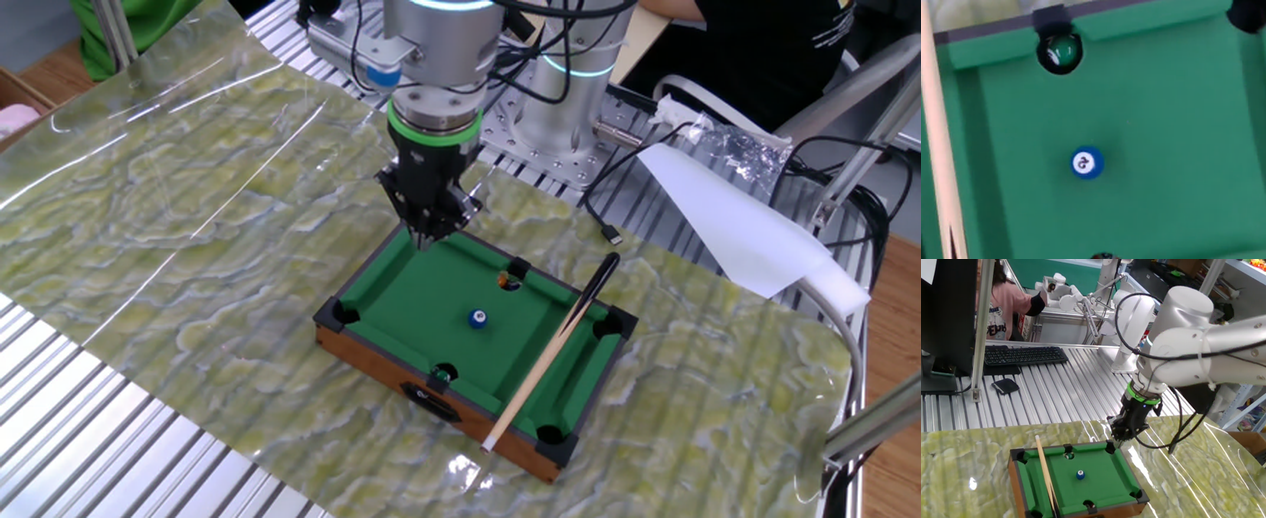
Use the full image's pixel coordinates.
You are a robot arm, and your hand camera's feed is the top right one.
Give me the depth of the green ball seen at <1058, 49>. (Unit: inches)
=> approximately 15.8 in
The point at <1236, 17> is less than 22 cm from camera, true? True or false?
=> false
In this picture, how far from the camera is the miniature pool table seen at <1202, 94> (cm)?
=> approximately 39.6 cm
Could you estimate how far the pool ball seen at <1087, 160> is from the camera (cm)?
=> approximately 37.0 cm
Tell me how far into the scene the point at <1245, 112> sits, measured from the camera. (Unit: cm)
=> approximately 39.7 cm
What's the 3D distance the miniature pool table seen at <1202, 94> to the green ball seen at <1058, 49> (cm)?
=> approximately 11.1 cm
